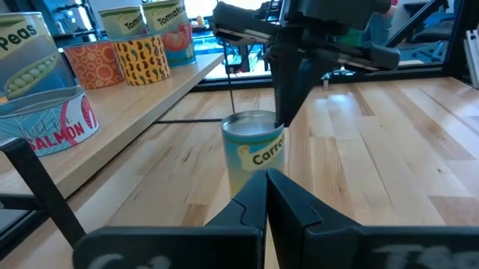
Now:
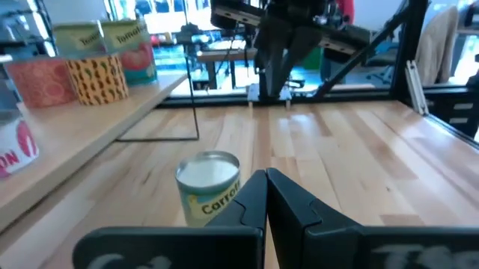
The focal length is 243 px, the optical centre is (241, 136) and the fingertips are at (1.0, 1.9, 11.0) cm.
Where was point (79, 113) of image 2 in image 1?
[127, 93]
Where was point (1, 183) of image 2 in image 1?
[72, 150]
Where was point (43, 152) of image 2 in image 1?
[101, 125]
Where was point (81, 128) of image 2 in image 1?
[130, 106]
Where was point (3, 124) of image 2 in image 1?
[70, 99]
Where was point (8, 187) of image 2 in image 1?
[76, 155]
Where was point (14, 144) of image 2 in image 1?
[80, 116]
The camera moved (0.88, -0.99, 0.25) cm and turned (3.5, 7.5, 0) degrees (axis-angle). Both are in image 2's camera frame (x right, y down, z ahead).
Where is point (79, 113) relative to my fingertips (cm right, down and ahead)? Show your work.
In image 1: (127, 93)
Lens distortion: small
Without the rotation = (127, 93) rotated by (-3.5, -7.5, 0) degrees = (87, 106)
Shift in x = 87 - 79 = 8 px, too small to triangulate
Depth ~ 27.8 cm
Right of the camera ~ -18.8 cm
Down from the camera ~ -2.7 cm
From the fingertips = (right, down, depth) - fingertips = (-18.8, -2.7, 27.8) - (1.0, 1.9, 11.0) = (-19.8, -4.6, 16.8) cm
Between the fingers? no
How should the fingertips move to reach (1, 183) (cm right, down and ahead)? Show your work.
In image 1: (72, 150)
Lens distortion: small
Without the rotation = (72, 150) rotated by (-3.5, -7.5, 0) degrees = (19, 167)
Shift in x = 19 - 1 = 18 px
Pixels from centre = 19 - 241 = -222 px
Depth = (focal length * move right - pixels from centre * move ahead) / shift = (243 * 0.88 - (-222) * 0.25) / 18 = (213.84 - (-55.5)) / 18 = 269.34 / 18 = 15.0 cm
Right of the camera ~ -15.0 cm
Down from the camera ~ 2.9 cm
From the fingertips = (right, down, depth) - fingertips = (-15.0, 2.9, 15.0) - (1.0, 1.9, 11.0) = (-16.0, 1.0, 4.0) cm
Between the fingers? no
